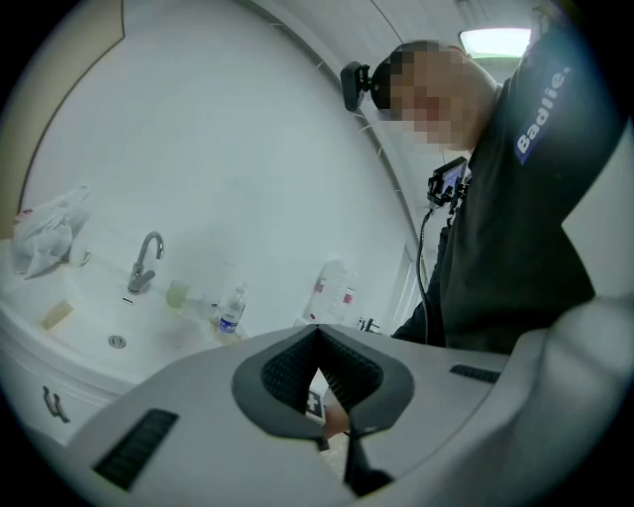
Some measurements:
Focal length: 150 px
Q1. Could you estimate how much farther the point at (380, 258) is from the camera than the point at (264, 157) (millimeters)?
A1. 1073 millimeters

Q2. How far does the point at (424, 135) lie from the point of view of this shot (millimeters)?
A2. 1188 millimeters

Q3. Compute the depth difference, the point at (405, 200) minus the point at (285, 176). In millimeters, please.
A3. 1245 millimeters

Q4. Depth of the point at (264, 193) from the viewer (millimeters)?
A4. 757 millimeters

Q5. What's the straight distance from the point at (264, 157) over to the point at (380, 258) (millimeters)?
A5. 1641 millimeters

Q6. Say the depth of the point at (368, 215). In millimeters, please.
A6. 1495 millimeters

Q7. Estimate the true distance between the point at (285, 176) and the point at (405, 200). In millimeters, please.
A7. 2056 millimeters

